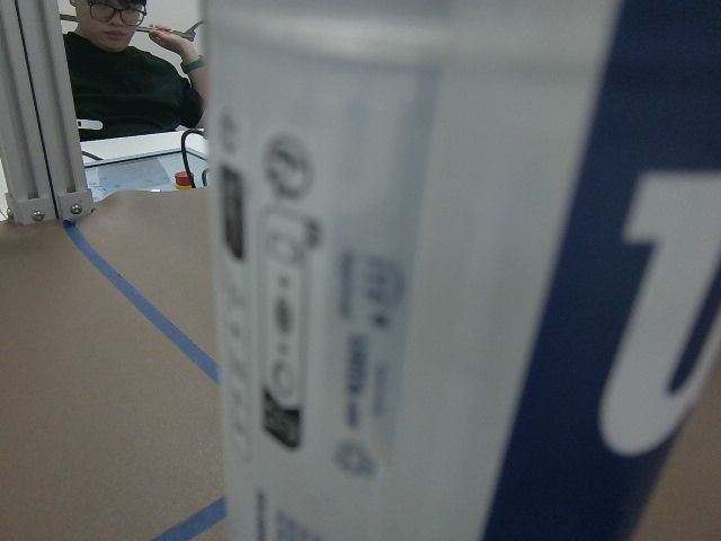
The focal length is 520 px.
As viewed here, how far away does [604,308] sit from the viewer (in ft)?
0.232

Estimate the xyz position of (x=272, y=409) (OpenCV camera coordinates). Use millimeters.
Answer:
(-17, 26, 99)

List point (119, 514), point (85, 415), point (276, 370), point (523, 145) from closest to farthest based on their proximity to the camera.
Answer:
point (523, 145), point (276, 370), point (119, 514), point (85, 415)

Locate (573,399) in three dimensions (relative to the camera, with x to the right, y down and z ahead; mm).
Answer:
(31, 18, 76)

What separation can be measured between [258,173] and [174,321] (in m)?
0.303

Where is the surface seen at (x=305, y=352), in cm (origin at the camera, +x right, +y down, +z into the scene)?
(-0.9, 1.3, 8.8)

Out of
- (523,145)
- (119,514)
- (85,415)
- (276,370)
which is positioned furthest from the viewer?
(85,415)

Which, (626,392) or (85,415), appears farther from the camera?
(85,415)

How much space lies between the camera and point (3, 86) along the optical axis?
42.7cm

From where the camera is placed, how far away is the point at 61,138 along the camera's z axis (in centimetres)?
46.8

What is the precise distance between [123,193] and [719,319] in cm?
57.1

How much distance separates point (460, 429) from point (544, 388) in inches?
0.57

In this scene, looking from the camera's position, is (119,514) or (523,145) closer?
(523,145)

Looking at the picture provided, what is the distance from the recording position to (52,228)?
0.476 metres

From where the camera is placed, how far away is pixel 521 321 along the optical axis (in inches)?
2.87

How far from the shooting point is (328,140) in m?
0.077

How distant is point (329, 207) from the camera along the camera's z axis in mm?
79

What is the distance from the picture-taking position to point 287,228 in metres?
0.084

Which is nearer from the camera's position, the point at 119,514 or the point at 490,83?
the point at 490,83

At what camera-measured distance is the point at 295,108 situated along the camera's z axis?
0.257ft

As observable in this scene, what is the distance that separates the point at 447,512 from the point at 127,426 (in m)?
0.235

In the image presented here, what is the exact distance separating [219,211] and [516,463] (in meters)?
0.066
